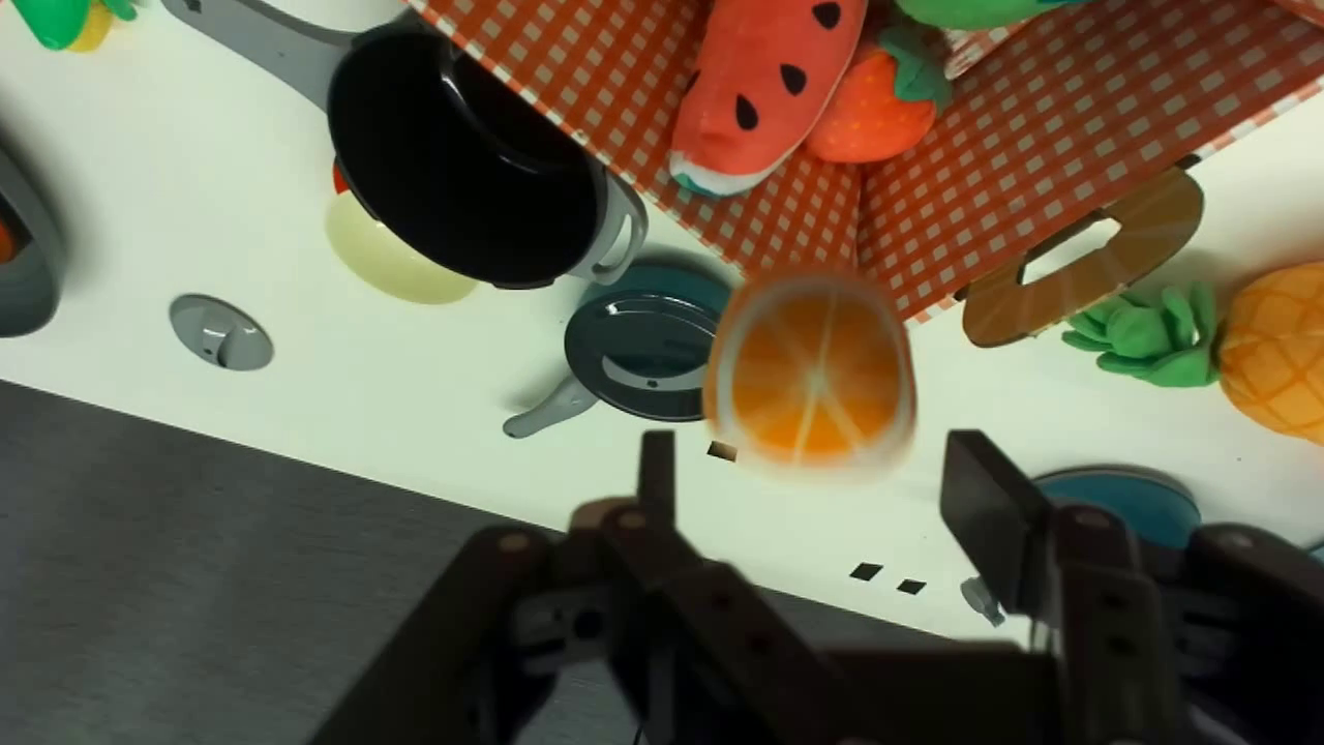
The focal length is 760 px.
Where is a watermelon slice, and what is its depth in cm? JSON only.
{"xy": [760, 94], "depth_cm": 25.8}
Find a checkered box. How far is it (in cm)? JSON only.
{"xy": [1045, 186], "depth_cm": 26.7}
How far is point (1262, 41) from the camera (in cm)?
22.2
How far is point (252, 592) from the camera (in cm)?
100.3
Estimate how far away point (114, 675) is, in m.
0.948
